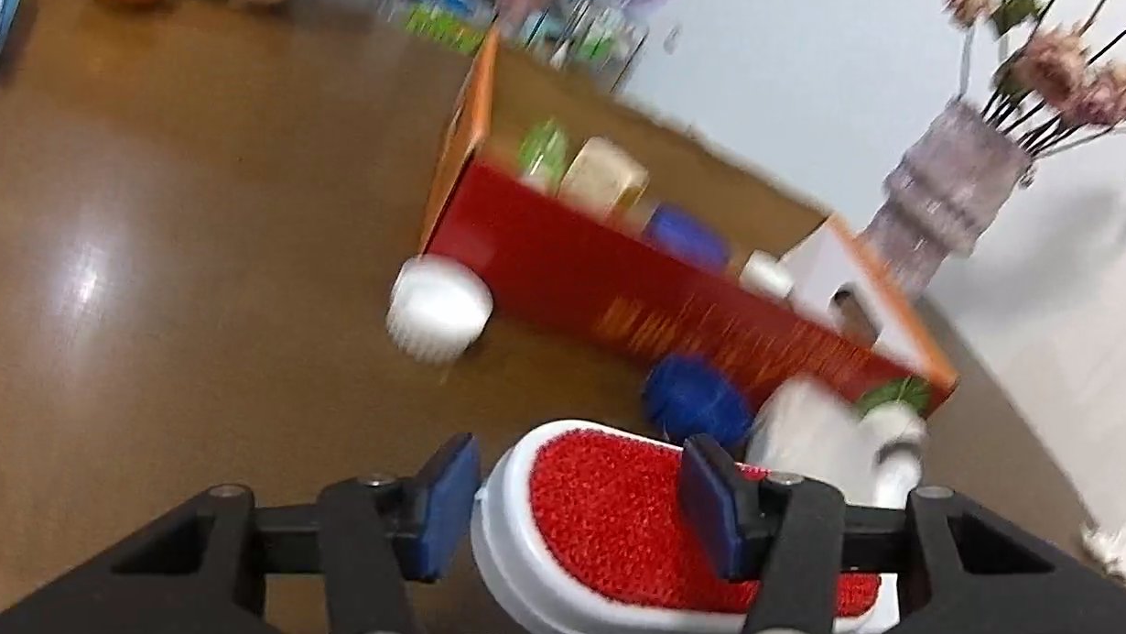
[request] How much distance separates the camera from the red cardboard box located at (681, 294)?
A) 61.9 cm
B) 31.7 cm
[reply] B) 31.7 cm
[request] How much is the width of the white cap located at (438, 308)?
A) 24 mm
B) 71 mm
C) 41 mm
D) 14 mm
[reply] C) 41 mm
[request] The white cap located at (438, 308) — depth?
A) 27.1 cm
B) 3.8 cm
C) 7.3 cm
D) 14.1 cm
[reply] A) 27.1 cm
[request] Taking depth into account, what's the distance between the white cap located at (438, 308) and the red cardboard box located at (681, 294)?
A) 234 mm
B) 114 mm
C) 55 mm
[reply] B) 114 mm
